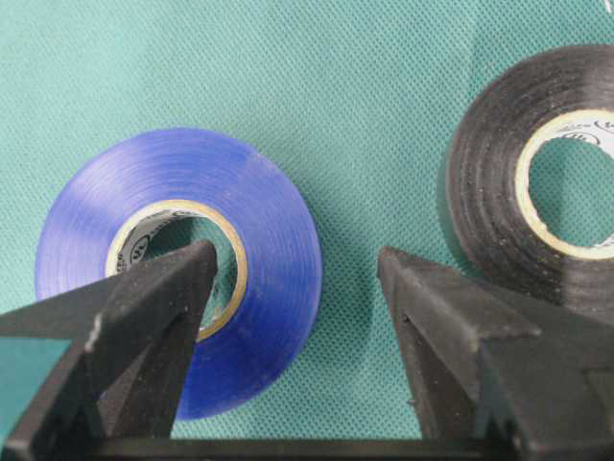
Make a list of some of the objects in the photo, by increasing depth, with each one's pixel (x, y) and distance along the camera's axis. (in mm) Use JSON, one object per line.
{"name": "black tape roll", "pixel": [567, 91], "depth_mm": 154}
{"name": "blue tape roll", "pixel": [274, 316], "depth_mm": 155}

